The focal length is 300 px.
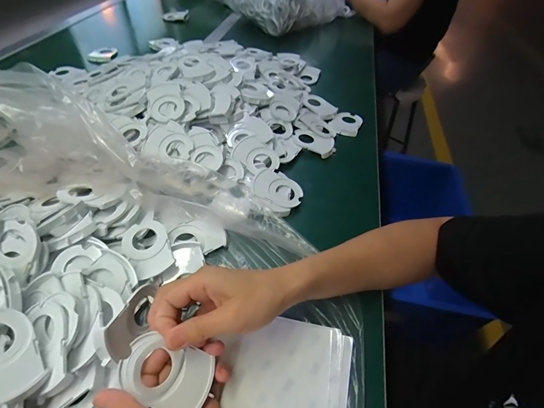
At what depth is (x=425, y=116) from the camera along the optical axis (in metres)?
1.59

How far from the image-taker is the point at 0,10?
1.88m

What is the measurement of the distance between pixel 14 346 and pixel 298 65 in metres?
0.71

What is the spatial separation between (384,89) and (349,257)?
120.4 centimetres

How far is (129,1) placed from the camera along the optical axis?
2.17 m

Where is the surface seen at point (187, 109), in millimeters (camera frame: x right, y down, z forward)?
(-136, -153, 482)

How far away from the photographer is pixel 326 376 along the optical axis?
0.29 metres

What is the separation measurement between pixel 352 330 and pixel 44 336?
0.993 feet

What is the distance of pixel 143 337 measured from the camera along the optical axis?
25.4 cm

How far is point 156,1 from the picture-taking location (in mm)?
2160

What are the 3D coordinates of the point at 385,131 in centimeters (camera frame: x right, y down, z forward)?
(60.2, -38.4, 158.3)

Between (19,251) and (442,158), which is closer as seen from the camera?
(19,251)

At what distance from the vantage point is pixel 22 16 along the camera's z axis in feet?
6.37

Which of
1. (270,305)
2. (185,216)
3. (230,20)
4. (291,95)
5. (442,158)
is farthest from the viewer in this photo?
(442,158)

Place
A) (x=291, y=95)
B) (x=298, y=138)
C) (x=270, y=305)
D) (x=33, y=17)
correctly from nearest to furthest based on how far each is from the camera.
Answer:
(x=270, y=305)
(x=298, y=138)
(x=291, y=95)
(x=33, y=17)

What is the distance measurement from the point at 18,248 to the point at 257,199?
0.27 meters

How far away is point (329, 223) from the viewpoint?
1.428 feet

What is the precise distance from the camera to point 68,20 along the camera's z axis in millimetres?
2058

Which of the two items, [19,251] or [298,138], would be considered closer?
[19,251]

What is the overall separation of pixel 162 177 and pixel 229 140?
148 millimetres

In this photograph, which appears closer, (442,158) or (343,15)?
(343,15)

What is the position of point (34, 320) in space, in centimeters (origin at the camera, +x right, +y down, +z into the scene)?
(-22.1, 10.8, 27.7)

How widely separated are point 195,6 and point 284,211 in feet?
4.22
